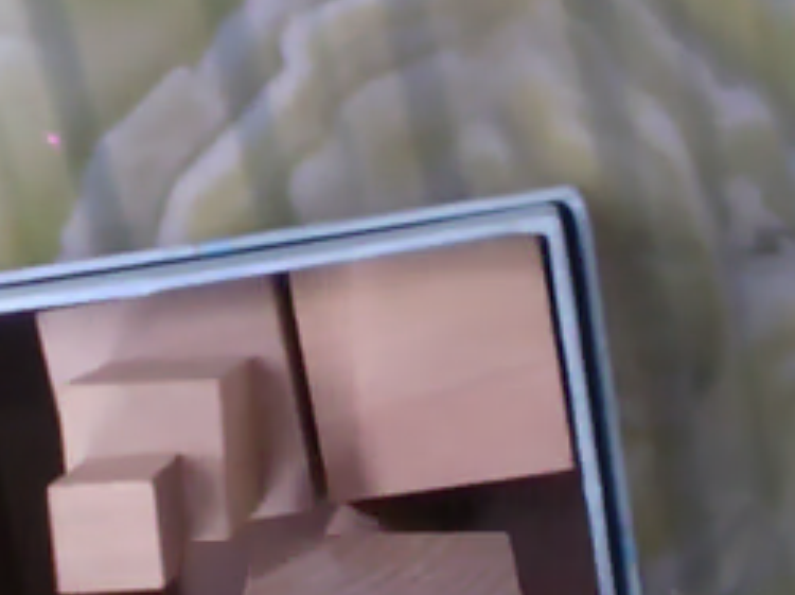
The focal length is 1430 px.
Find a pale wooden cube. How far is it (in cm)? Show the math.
Position in the image: (119, 501)
Edge pixels: (112, 461), (121, 591)
Size in the image = √((121 − 112)² + (591 − 461)²) = 130 px
True size ≈ 2.2 cm
Depth = focal length × true size ÷ size in the image = 1430 × 2.2 ÷ 130 = 24.2 cm
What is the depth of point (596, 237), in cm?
33.2
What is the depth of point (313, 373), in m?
0.285
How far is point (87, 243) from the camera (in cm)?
34.0
